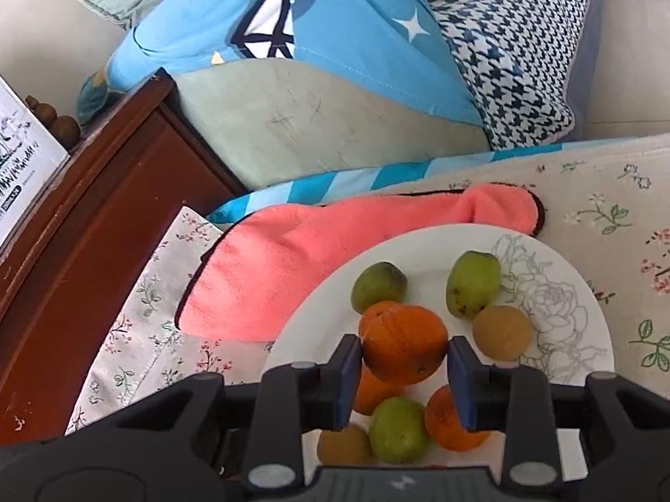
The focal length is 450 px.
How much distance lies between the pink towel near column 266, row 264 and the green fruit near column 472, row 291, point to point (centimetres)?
About 17.3 cm.

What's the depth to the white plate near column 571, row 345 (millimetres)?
Roughly 194 mm from the viewpoint.

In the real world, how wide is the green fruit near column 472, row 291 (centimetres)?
2.7 cm or so.

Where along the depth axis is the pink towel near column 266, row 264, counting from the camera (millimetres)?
The depth is 328 mm.

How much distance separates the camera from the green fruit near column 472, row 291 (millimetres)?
224 mm or so.

